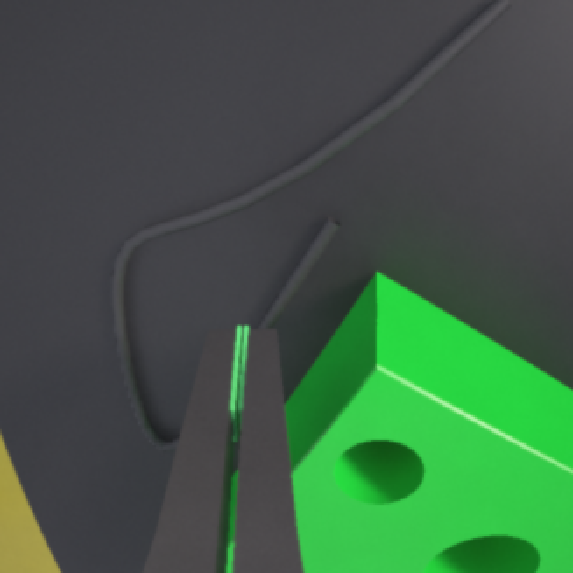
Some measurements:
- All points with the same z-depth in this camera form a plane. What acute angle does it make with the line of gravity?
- about 65 deg
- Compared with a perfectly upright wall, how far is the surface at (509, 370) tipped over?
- about 0 deg
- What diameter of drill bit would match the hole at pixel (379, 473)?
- about 0.022 metres
